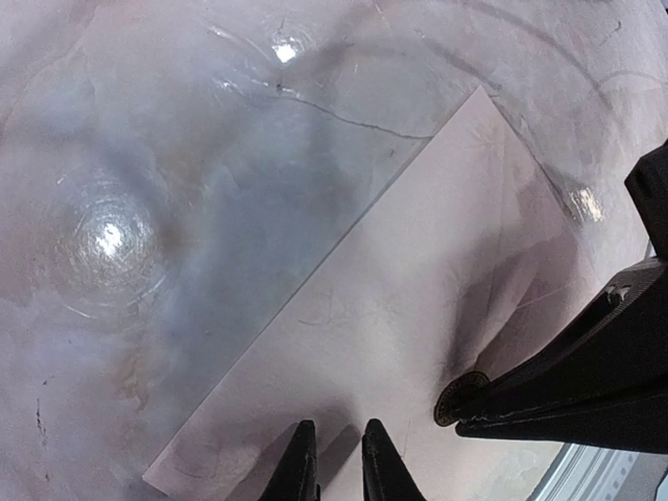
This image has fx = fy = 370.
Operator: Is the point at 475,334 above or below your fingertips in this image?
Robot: Above.
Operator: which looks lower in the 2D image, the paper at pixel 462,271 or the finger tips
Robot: The finger tips.
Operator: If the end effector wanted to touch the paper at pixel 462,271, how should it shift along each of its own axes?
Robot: Right: 0.040 m, then up: 0.031 m, then forward: 0.037 m.
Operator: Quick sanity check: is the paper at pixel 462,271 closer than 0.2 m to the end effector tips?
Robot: Yes.
